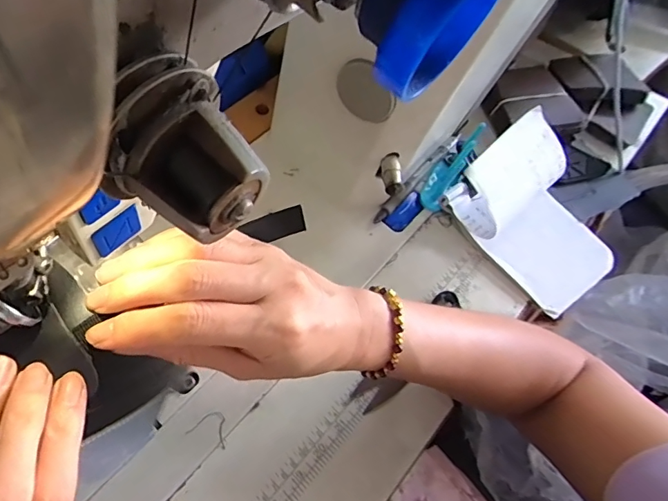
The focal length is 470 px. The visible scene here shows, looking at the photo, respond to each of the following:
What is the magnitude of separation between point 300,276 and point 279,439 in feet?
0.668

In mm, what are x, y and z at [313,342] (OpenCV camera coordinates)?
(-10, 40, 206)

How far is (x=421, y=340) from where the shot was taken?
0.928 ft

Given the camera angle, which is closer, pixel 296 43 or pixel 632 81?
pixel 296 43

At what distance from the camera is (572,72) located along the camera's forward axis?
0.648 meters

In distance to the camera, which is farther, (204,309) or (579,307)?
(579,307)

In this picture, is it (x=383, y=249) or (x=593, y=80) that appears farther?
(x=593, y=80)

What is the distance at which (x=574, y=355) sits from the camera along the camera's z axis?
0.374 m

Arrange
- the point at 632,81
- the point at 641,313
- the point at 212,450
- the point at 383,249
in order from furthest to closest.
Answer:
1. the point at 632,81
2. the point at 641,313
3. the point at 383,249
4. the point at 212,450

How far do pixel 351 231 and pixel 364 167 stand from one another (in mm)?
68

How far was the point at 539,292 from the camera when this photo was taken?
1.461 ft

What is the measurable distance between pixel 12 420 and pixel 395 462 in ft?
0.923

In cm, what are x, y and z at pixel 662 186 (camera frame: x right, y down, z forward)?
(44.4, -8.8, 70.3)

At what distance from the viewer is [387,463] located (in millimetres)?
359

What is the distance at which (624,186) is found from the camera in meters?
0.534

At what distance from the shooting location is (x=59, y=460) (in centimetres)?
15.6

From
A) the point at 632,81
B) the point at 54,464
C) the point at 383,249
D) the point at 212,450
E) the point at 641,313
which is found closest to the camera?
the point at 54,464

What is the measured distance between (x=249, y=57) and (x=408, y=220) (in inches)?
9.51

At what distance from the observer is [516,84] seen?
0.625m

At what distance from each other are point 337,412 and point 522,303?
0.649 feet

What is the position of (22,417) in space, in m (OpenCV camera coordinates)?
(-0.109, 0.058, 0.152)

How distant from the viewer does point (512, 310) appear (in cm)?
44.3

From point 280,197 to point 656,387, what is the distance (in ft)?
1.410
